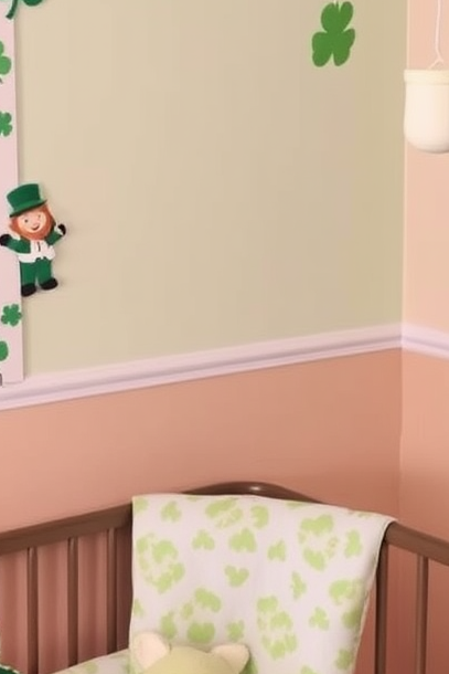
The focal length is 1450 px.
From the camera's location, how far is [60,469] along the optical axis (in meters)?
2.32

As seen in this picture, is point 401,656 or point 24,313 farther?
point 401,656

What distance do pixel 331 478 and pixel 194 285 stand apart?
1.64 feet

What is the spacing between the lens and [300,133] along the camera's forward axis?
2554 millimetres

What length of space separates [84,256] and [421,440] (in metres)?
0.81

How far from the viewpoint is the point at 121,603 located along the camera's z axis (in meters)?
2.40

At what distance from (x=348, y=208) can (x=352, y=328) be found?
8.7 inches

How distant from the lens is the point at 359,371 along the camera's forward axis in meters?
2.71

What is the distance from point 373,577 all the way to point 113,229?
0.68 metres

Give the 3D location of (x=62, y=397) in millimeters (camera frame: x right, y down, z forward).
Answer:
(-257, 95, 2304)

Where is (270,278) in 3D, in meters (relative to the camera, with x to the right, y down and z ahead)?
(0.08, -0.10, 2.56)

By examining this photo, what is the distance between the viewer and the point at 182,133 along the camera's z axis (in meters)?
2.39

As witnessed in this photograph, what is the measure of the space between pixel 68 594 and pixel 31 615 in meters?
0.07

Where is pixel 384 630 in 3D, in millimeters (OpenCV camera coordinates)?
(246, 451, 2279)

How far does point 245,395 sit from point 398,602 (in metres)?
0.54

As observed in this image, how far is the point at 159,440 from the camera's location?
8.03ft

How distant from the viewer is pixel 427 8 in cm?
264

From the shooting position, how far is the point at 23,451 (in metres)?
2.28

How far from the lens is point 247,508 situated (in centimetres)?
228

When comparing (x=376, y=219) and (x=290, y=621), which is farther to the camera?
(x=376, y=219)
